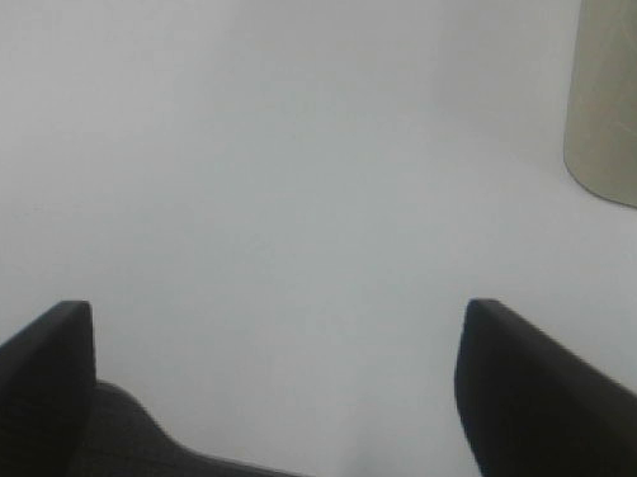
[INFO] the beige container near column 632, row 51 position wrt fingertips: Right: 17.9 centimetres, up: 2.0 centimetres and forward: 21.2 centimetres
